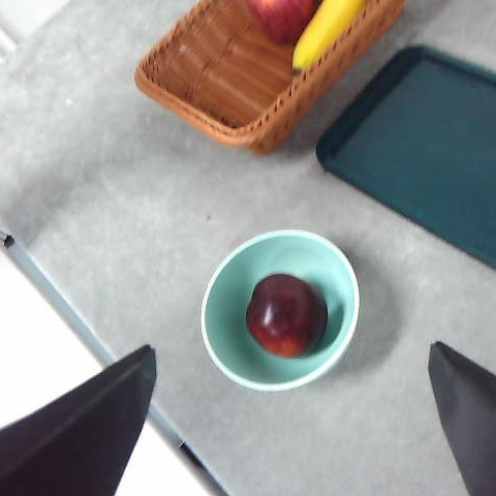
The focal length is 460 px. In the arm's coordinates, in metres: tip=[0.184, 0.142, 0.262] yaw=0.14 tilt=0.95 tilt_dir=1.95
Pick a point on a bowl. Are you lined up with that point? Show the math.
Bowl: at (224, 284)
Where the gripper would land if lowered vertically: (399, 462)
Gap right in the picture ≈ -0.121 m
Gap up in the picture ≈ 0.129 m
Picture right, in the arm's axes = (cos(yaw), sin(yaw)) = (cos(0.14), sin(0.14)) = (0.990, 0.140)
Picture up, in the arm's axes = (-sin(yaw), cos(yaw)) = (-0.140, 0.990)
Move = gap right × picture right + gap up × picture up = -0.121 × (0.990, 0.140) + 0.129 × (-0.140, 0.990) = (-0.138, 0.111) m
New position = tip + move = (0.184, 0.142) + (-0.138, 0.111) = (0.046, 0.253) m
Distance to move = √((-0.138)² + 0.111²) = 0.177 m
Lined up (within 0.02 m)? 0.177 ≥ 0.02, so no
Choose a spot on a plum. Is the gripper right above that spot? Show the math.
Plum: at (286, 315)
Where the gripper would land if lowered vertically: (399, 462)
Gap right in the picture ≈ -0.064 m
Gap up in the picture ≈ 0.091 m
Picture right, in the arm's axes = (cos(yaw), sin(yaw)) = (cos(0.14), sin(0.14)) = (0.990, 0.140)
Picture up, in the arm's axes = (-sin(yaw), cos(yaw)) = (-0.140, 0.990)
Move = gap right × picture right + gap up × picture up = -0.064 × (0.990, 0.140) + 0.091 × (-0.140, 0.990) = (-0.076, 0.081) m
New position = tip + move = (0.184, 0.142) + (-0.076, 0.081) = (0.108, 0.223) m
Distance to move = √((-0.076)² + 0.081²) = 0.111 m
Lined up (within 0.02 m)? 0.111 ≥ 0.02, so no
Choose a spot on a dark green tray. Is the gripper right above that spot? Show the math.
Dark green tray: at (481, 166)
Where the gripper would land if lowered vertically: (399, 462)
Gap right in the picture ≈ 0.094 m
Gap up in the picture ≈ 0.227 m
Picture right, in the arm's axes = (cos(yaw), sin(yaw)) = (cos(0.14), sin(0.14)) = (0.990, 0.140)
Picture up, in the arm's axes = (-sin(yaw), cos(yaw)) = (-0.140, 0.990)
Move = gap right × picture right + gap up × picture up = 0.094 × (0.990, 0.140) + 0.227 × (-0.140, 0.990) = (0.061, 0.238) m
New position = tip + move = (0.184, 0.142) + (0.061, 0.238) = (0.245, 0.380) m
Distance to move = √(0.061² + 0.238²) = 0.246 m
Lined up (within 0.02 m)? 0.246 ≥ 0.02, so no
